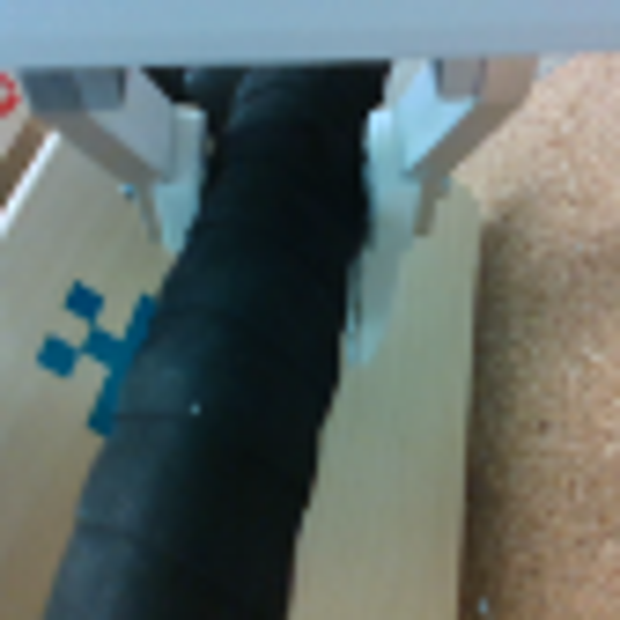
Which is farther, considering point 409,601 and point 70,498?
point 409,601

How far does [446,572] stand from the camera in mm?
229

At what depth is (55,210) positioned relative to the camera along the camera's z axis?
15.7 centimetres

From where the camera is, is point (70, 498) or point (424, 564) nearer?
point (70, 498)

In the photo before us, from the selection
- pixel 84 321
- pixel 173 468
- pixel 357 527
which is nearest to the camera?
pixel 173 468

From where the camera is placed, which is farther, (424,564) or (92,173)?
(424,564)

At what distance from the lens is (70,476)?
5.70 inches

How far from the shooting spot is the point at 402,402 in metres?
0.23

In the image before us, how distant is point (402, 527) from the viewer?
8.56 inches

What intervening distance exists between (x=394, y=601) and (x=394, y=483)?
1.23 inches

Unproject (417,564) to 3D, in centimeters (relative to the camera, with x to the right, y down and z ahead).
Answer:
(2.8, 7.1, 21.9)

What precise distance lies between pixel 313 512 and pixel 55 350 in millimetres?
77

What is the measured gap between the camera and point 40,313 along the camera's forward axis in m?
0.15

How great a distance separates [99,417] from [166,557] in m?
0.04

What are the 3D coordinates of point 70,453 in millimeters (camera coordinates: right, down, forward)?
(-46, 27, 146)

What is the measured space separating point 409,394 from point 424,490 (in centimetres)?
2.9

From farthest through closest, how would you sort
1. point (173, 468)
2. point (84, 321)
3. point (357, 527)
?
point (357, 527), point (84, 321), point (173, 468)

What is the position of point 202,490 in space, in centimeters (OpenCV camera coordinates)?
(-1.8, 2.8, 12.0)

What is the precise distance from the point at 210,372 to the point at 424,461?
121mm

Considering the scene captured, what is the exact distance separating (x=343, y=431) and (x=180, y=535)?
0.10 metres

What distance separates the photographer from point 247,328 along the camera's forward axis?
0.444 ft

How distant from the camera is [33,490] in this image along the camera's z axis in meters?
0.14

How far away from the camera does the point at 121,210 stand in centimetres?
16.8
